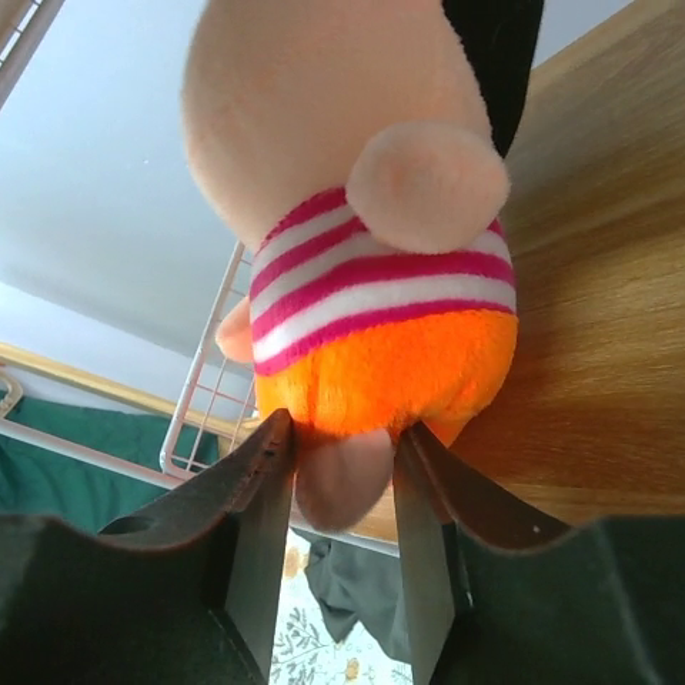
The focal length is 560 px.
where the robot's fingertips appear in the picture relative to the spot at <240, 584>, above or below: above
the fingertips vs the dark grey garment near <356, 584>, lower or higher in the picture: higher
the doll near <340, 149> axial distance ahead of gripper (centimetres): 3
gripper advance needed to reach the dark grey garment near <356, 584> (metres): 0.08
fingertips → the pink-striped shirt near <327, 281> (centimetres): 4
